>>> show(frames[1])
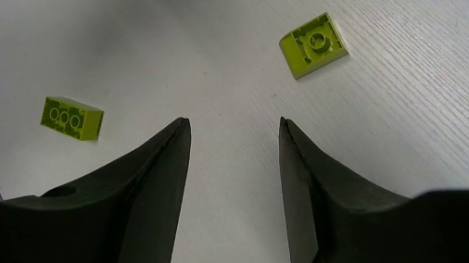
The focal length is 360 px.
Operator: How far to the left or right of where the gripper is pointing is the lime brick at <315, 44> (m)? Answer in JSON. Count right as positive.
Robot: {"right_m": 0.057}
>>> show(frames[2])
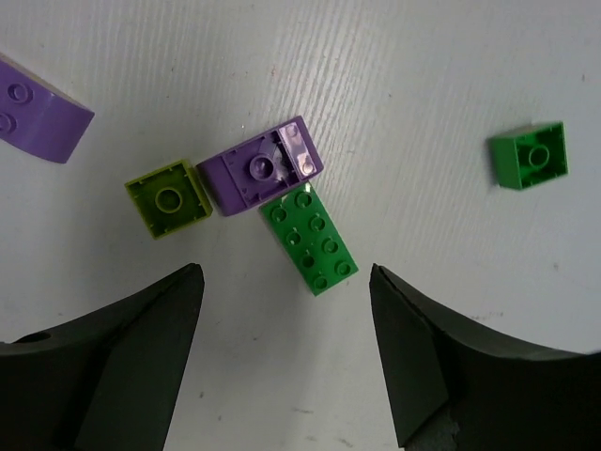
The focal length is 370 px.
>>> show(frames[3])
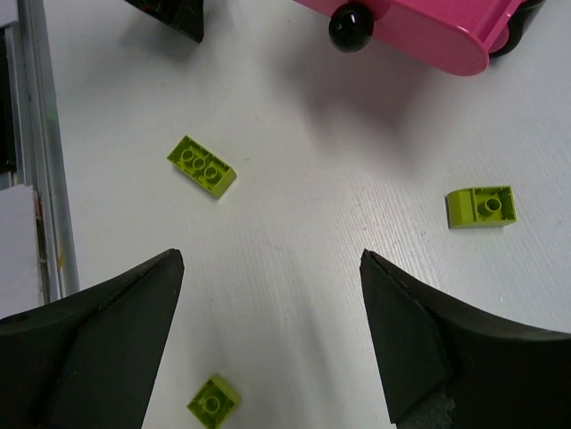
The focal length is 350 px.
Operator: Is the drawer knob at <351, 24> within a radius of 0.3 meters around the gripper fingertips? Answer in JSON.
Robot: {"result": true}
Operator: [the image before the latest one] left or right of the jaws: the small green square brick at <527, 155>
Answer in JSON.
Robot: {"result": "right"}
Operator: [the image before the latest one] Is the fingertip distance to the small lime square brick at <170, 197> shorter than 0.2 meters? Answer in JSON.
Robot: {"result": true}
